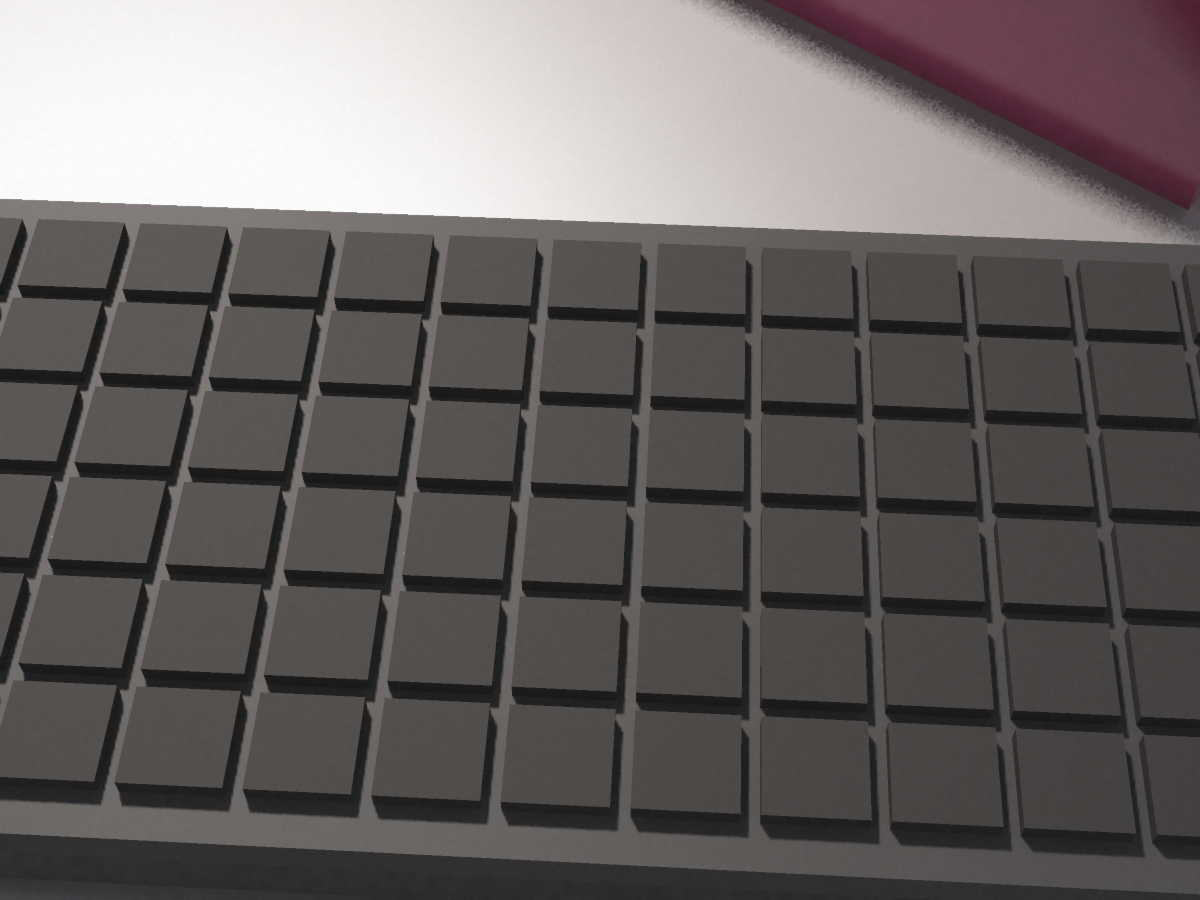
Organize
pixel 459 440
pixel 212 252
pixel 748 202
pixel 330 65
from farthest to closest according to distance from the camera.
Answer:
1. pixel 330 65
2. pixel 748 202
3. pixel 212 252
4. pixel 459 440

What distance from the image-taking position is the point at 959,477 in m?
0.296

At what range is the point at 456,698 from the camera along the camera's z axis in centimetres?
27.6

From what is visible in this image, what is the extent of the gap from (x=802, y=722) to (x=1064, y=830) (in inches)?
1.60

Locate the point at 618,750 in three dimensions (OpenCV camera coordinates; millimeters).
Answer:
(3, 45, 271)

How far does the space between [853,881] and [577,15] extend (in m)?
0.207

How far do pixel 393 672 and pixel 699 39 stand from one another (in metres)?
0.172

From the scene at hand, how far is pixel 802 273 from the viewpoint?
0.323 meters

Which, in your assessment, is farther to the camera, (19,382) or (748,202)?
(748,202)

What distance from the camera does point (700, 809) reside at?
26.2 centimetres

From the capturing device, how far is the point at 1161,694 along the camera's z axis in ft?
0.894

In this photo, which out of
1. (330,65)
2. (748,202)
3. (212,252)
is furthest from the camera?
(330,65)

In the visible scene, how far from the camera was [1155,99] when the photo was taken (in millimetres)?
342

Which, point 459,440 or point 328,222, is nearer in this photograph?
point 459,440

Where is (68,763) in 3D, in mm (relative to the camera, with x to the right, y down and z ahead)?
(-79, 46, 266)

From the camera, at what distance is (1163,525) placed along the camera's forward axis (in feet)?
0.953

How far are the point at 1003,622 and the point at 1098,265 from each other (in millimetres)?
77

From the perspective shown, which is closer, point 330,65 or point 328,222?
point 328,222

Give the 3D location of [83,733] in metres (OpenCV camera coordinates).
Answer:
(-0.077, 0.042, 0.269)

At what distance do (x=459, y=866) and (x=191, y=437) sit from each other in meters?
0.091

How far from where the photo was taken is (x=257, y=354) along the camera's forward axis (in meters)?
0.312

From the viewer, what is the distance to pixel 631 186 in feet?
1.177

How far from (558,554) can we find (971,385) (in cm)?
8.0
